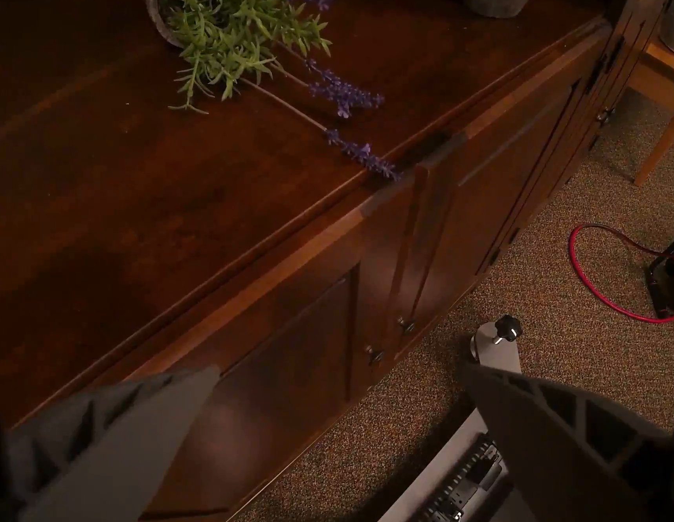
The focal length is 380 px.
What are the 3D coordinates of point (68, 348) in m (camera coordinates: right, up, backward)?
(-0.147, -0.047, -0.193)

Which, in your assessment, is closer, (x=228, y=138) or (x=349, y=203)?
(x=349, y=203)

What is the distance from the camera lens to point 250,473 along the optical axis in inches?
20.73

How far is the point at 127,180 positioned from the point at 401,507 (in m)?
0.760

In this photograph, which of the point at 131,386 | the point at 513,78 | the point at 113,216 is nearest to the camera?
the point at 131,386

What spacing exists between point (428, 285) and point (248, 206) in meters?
0.368

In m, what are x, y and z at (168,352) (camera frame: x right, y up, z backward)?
(-0.091, -0.050, -0.200)

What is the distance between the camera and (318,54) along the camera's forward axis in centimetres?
34.1

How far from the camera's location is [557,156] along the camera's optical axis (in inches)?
27.23

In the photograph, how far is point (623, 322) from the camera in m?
1.002

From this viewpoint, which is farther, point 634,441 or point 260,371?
point 260,371

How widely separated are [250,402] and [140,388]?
26.2 centimetres

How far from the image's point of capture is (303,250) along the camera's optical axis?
0.777 feet

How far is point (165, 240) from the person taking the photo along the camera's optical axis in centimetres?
22.9

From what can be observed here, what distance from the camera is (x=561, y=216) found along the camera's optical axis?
119.1 cm

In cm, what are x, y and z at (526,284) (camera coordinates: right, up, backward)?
(54.4, -6.8, -106.4)

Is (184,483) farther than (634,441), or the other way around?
(184,483)

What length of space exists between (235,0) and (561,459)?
0.330 metres

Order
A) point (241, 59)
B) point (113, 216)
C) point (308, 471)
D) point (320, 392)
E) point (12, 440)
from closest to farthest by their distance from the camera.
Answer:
point (12, 440)
point (113, 216)
point (241, 59)
point (320, 392)
point (308, 471)

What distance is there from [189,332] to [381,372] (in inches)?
24.03

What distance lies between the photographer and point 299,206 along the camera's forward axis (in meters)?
0.243

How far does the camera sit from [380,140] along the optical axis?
277mm

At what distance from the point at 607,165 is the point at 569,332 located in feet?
2.429
